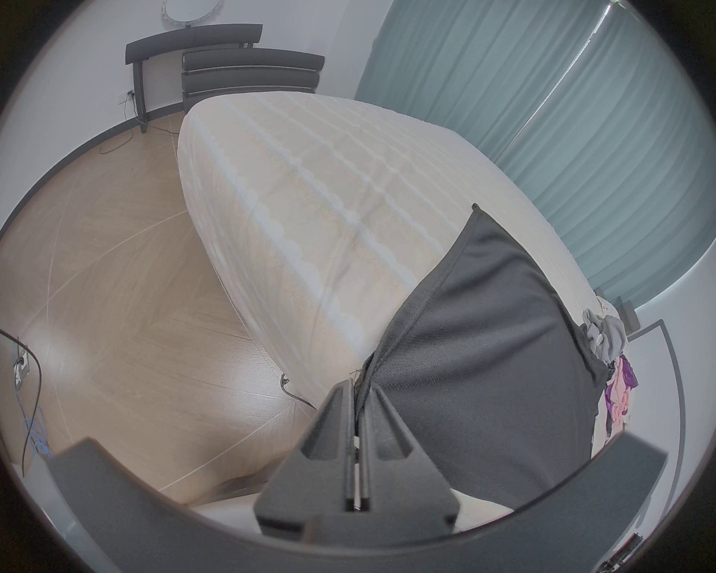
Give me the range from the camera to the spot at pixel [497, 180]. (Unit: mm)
640 mm
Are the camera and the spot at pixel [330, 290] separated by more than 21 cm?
nope
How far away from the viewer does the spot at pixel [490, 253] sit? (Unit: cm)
24.9 cm
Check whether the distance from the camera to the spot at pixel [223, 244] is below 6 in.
nope
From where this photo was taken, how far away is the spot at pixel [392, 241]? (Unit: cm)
20.4 cm
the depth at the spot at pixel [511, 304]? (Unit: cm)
21.6 cm
